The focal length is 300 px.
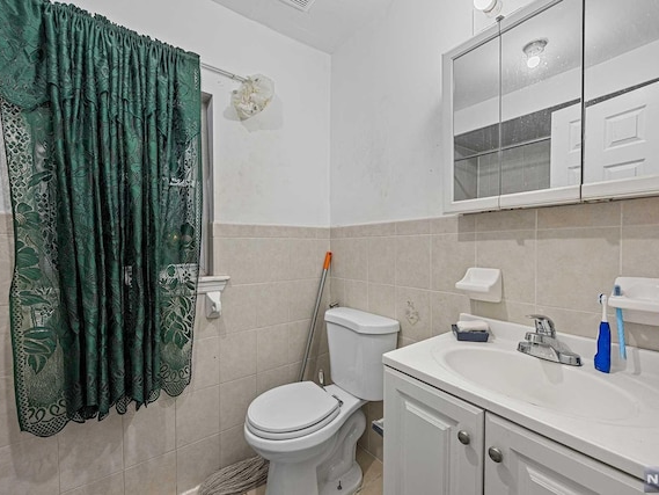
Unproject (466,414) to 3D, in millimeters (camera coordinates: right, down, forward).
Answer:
(341, 415, 743)

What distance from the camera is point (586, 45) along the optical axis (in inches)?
34.2

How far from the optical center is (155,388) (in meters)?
1.28

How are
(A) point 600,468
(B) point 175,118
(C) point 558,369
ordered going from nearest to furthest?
(A) point 600,468, (C) point 558,369, (B) point 175,118

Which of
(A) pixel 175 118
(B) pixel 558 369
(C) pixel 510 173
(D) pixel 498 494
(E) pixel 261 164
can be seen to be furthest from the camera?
(E) pixel 261 164

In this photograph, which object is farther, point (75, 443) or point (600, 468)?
point (75, 443)

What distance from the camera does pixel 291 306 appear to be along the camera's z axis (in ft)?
5.85

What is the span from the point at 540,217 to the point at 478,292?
331 mm

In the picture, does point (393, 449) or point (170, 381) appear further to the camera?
point (170, 381)

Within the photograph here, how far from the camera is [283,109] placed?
5.77 ft

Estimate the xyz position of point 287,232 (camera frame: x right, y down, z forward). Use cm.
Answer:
(-24, -9, 177)

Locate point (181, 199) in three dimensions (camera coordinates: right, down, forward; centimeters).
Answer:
(-66, -21, 135)

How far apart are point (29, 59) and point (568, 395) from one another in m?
2.04

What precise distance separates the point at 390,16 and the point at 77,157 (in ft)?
5.12

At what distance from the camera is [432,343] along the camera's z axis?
1.10 m

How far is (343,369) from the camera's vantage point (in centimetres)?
155

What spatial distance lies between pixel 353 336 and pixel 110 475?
1.18m

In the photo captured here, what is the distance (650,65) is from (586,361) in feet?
2.71

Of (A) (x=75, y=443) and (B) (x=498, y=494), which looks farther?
(A) (x=75, y=443)

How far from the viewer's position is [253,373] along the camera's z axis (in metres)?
1.64

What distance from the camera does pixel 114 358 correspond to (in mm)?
1180

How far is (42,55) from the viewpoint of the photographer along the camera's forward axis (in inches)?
42.8

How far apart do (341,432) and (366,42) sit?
6.82ft
